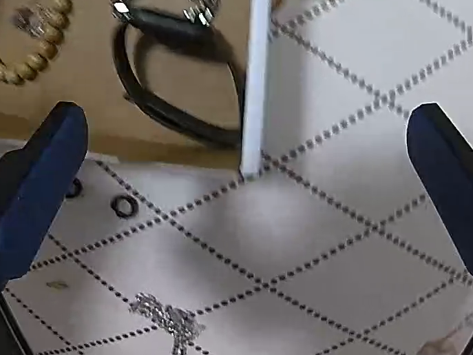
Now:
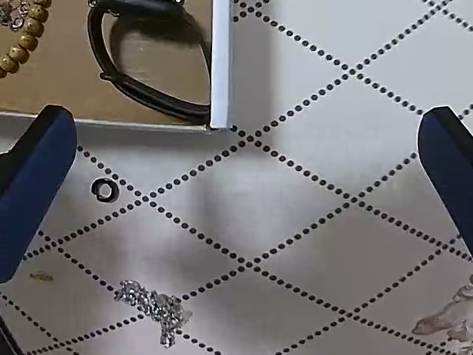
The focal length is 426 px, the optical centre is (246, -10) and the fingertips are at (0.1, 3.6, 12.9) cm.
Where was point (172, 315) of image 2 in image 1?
[185, 328]
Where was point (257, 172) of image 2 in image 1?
[281, 197]
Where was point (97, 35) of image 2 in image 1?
[120, 49]
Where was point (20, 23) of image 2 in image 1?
[40, 30]
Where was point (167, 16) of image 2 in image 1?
[196, 38]
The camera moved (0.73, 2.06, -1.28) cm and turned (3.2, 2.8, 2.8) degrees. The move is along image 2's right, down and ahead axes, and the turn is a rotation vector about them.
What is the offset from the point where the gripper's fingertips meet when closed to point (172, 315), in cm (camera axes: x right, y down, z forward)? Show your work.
In image 1: (185, 328)
Lens distortion: too large to triangulate
Depth ≈ 17.3 cm
Right of the camera ≈ -3.9 cm
Down from the camera ≈ 17.0 cm
From the fingertips = (right, down, depth) − fingertips = (-3.9, 17.0, 17.3) − (0.1, 3.6, 12.9) = (-4.0, 13.4, 4.4) cm
Between the fingers? no
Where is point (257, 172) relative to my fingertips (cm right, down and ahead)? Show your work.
In image 1: (281, 197)
Lens distortion: too large to triangulate
Depth ≈ 20.0 cm
Right of the camera ≈ 0.6 cm
Down from the camera ≈ 9.1 cm
From the fingertips = (right, down, depth) − fingertips = (0.6, 9.1, 20.0) − (0.1, 3.6, 12.9) = (0.5, 5.5, 7.1) cm
Between the fingers? no
